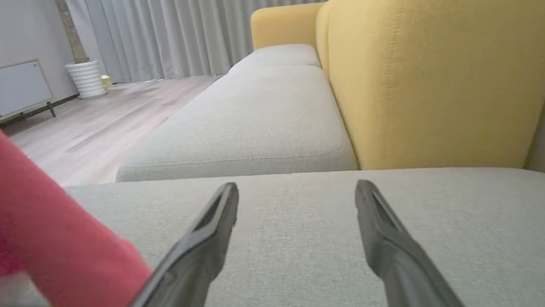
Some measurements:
the backrest @ (433,61) camera distance: 1.5 ft
measured distance pixel (97,55) to the backrest @ (433,61): 14.2 ft
viewer distance to pixel (388,159): 1.8 ft
Distance (pixel (151,18), pixel (59,6)): 3.1 ft
